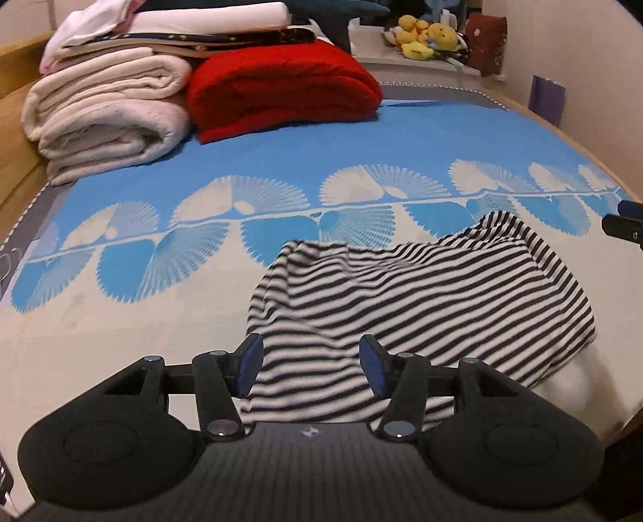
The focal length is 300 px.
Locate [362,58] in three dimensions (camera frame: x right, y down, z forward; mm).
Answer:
(218, -951, 1100)

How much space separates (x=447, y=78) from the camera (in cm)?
120.6

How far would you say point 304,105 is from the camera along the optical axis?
783 mm

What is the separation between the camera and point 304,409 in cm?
26.9

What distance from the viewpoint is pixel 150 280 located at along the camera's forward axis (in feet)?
1.432

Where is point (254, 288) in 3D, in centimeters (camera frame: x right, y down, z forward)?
(-8.4, 2.7, 41.9)

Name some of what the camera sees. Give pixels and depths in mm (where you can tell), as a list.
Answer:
- black-and-white striped garment (422, 297)
- folded red blanket (281, 84): 702 mm

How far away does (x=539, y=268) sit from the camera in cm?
37.5

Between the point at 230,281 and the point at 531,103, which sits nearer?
the point at 230,281

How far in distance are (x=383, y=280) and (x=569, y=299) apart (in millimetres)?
298

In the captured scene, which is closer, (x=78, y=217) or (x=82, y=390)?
(x=82, y=390)

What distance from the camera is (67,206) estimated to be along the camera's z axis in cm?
62.6

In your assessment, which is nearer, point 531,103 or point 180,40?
point 180,40

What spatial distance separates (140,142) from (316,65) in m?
0.534

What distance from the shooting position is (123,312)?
1.286 ft

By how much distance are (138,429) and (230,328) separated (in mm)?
331

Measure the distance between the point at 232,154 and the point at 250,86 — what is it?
0.199 m

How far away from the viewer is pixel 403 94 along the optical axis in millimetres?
1070
